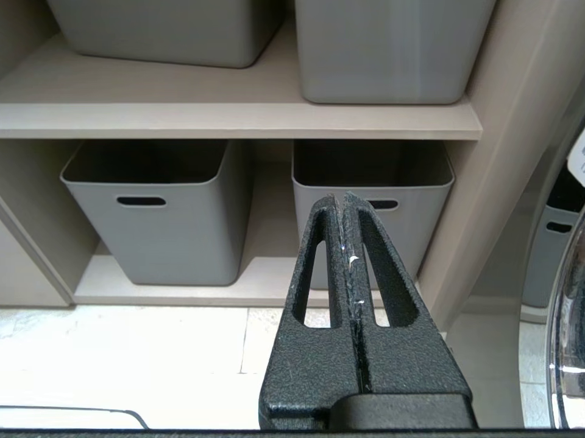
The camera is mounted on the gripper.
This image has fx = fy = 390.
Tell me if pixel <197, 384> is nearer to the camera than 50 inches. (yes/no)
yes
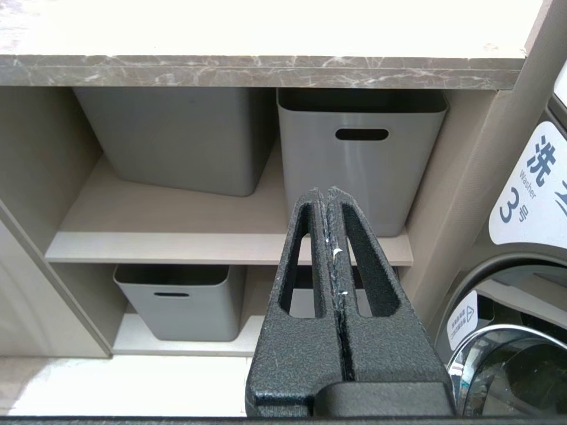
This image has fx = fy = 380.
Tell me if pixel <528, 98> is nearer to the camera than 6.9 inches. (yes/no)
no
